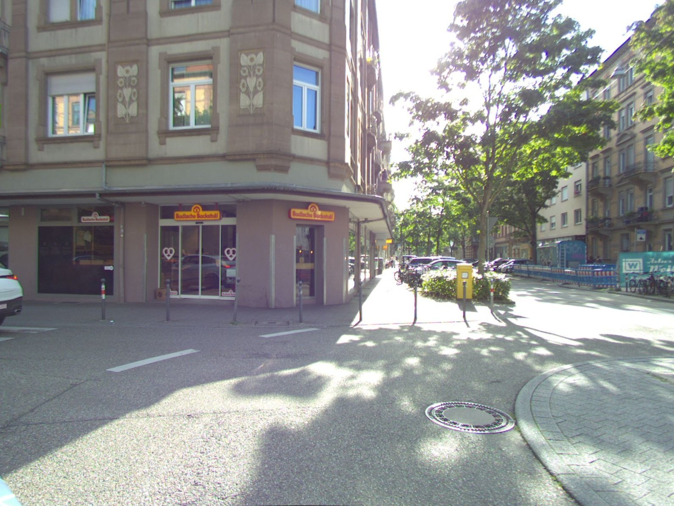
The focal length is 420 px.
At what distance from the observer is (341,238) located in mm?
12946

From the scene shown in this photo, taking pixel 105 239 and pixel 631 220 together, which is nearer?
pixel 105 239

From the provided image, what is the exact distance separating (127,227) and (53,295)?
3.32m

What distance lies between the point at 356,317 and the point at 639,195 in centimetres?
3343

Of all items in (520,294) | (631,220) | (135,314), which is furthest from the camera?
(631,220)

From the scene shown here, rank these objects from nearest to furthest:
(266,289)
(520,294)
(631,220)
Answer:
(266,289), (520,294), (631,220)

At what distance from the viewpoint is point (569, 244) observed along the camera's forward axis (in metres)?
36.9

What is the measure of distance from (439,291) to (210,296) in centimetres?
870

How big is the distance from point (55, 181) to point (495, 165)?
15.6 meters

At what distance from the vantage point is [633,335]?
8.70 meters

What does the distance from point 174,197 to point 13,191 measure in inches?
248

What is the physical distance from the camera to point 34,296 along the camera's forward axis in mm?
7762

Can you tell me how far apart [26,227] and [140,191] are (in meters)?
5.11

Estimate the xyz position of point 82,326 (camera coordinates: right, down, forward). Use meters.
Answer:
(-5.56, 1.55, 8.79)

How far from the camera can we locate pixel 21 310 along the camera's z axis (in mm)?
7320

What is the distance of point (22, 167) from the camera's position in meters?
12.6

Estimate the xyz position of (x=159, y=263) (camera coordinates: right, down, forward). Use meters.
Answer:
(-5.56, 0.32, 12.74)

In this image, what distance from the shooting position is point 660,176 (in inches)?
1250

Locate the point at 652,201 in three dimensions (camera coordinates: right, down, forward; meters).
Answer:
(23.68, -3.80, 33.69)

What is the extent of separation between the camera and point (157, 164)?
12.1 m

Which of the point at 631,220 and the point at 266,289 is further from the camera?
the point at 631,220

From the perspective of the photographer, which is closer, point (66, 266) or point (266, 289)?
point (266, 289)

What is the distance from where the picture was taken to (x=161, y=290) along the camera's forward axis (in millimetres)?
12400
